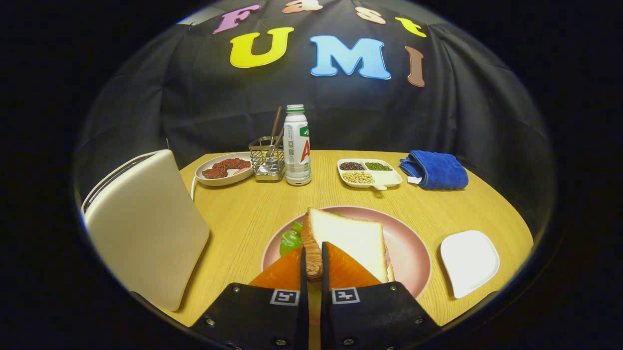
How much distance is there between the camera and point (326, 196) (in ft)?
1.131

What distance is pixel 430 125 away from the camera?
66.8cm

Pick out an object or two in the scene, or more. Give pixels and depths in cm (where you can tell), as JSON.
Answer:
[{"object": "metal cutlery holder", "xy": [266, 159], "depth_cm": 39.1}, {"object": "small white tray", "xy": [470, 261]}, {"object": "wooden table", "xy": [241, 206], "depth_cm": 31.1}, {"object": "white bottle", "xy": [296, 146], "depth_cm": 34.0}, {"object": "pink plate", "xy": [410, 246], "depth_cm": 17.8}, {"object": "cream toaster", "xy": [146, 225]}]

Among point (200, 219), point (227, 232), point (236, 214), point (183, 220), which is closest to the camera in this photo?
point (183, 220)

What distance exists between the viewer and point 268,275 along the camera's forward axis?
0.084 m

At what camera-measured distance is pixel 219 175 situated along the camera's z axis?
401mm

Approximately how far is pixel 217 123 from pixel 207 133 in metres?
0.084

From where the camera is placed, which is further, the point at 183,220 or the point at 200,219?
the point at 200,219

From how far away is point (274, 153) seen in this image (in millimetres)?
383

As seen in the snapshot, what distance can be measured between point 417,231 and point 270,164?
366mm

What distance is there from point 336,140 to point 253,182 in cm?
45.4

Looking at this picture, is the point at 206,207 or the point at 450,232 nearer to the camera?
the point at 450,232

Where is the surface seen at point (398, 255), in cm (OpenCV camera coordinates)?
(12.1, 12.6, 17.7)

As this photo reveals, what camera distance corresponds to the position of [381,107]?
64.5 cm

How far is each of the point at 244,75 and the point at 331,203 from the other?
0.731 metres

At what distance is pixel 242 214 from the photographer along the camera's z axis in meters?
0.289

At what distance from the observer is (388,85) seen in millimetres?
593

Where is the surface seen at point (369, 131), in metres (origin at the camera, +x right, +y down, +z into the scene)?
(0.266, -0.236, 0.699)
